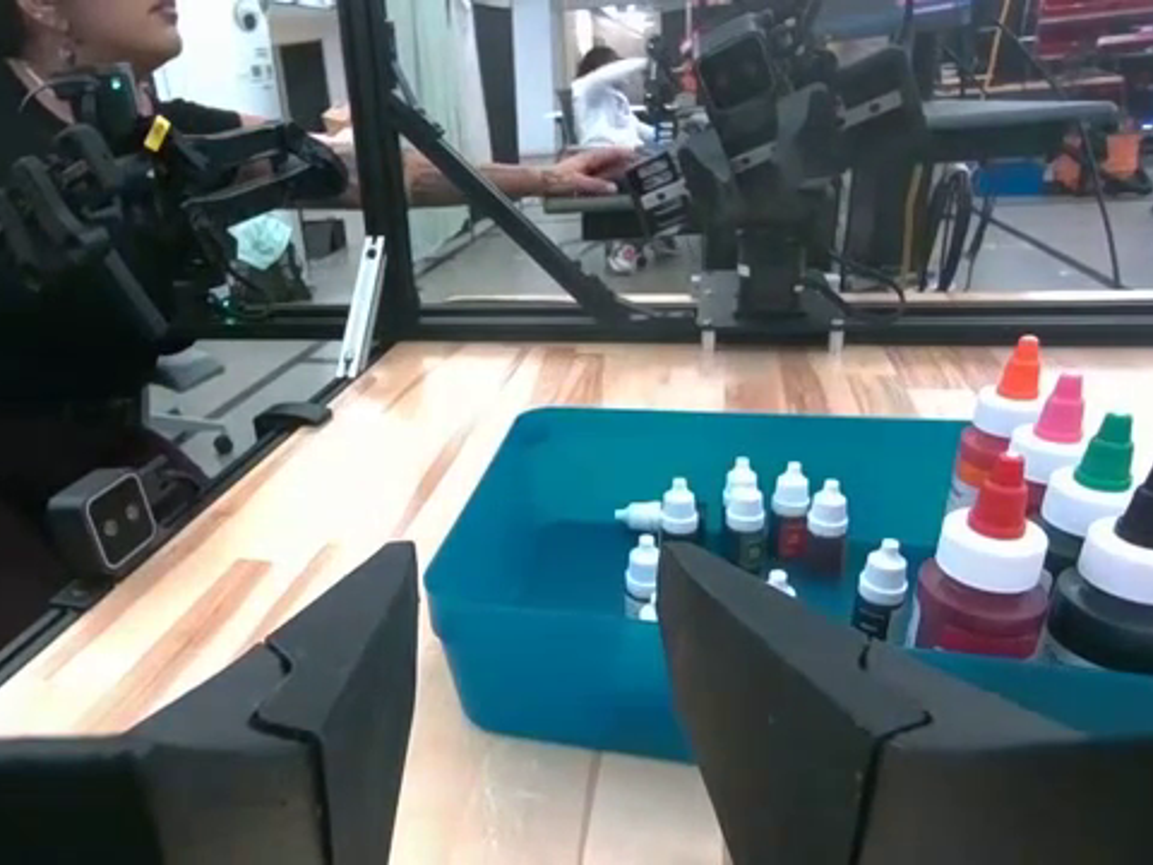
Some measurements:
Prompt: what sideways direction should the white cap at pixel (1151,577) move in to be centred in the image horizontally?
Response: left

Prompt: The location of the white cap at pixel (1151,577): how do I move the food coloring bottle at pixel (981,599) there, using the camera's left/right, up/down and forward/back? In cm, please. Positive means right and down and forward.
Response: (3.9, -0.9, -1.5)

